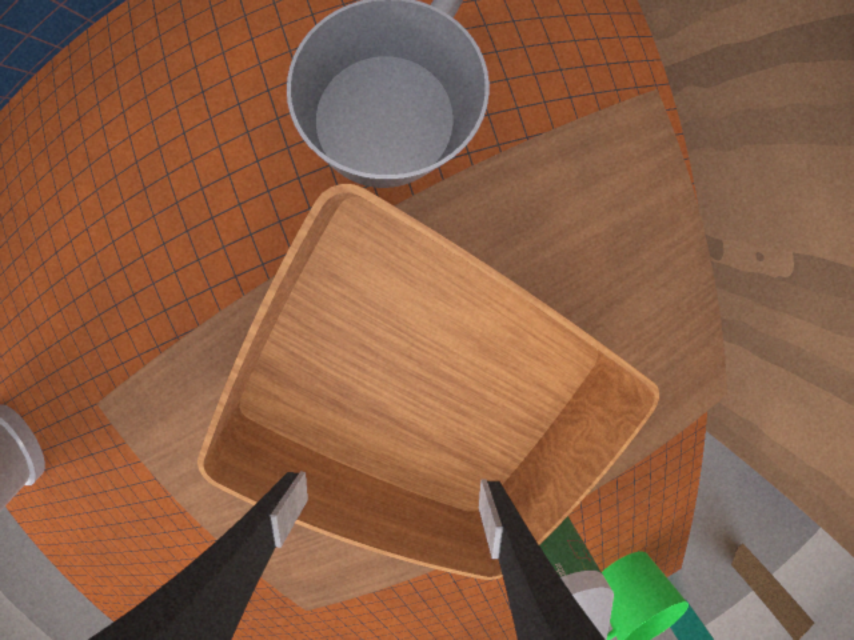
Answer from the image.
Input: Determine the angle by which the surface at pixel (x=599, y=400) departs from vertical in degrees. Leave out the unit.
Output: 0
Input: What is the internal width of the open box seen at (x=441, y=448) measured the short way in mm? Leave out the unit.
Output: 172
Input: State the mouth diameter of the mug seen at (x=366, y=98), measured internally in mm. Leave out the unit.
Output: 82
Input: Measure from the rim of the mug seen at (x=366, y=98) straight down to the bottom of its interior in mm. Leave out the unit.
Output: 72
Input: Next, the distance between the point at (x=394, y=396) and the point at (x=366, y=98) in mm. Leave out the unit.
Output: 193
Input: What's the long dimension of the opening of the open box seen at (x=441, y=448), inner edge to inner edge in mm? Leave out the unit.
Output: 214
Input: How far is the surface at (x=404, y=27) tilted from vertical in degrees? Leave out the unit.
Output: 0
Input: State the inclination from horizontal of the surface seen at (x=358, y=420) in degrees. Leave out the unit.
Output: 0
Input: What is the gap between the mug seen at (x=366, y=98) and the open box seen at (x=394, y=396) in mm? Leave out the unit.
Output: 4
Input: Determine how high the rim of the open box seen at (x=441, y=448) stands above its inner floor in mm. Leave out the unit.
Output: 72
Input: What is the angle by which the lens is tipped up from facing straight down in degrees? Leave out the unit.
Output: 18
